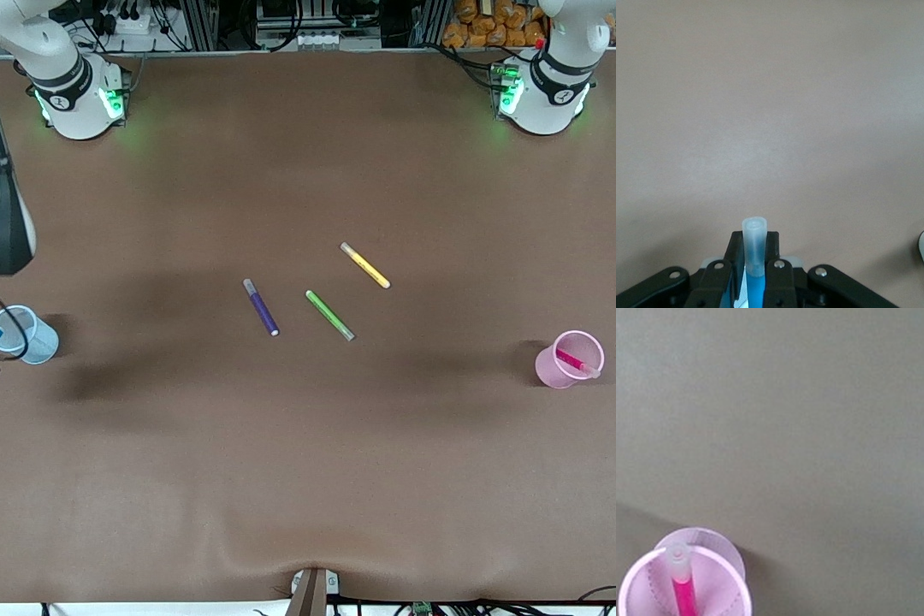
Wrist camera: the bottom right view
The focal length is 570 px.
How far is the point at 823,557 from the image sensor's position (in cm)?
47.0

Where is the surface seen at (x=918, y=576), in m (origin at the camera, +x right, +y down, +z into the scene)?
(0.115, 0.092, 0.474)

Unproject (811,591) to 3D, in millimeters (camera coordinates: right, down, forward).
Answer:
(33, 106, 471)

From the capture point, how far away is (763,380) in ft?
1.51

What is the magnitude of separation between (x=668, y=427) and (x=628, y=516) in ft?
0.27

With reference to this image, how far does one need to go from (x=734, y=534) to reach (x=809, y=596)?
0.08m

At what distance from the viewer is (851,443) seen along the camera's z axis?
46.7cm

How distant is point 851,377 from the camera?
0.46m

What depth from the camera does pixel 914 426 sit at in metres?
0.47

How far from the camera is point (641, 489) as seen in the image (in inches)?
18.15

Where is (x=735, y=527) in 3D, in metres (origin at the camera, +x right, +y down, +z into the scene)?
(-0.029, 0.053, 0.466)

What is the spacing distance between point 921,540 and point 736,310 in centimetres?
23.1

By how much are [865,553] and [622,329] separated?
265mm

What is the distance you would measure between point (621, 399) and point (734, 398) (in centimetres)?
9.1

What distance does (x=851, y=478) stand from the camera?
0.47m

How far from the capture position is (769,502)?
0.47 meters

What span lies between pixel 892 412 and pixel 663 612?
0.24m

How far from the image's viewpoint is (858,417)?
466 mm
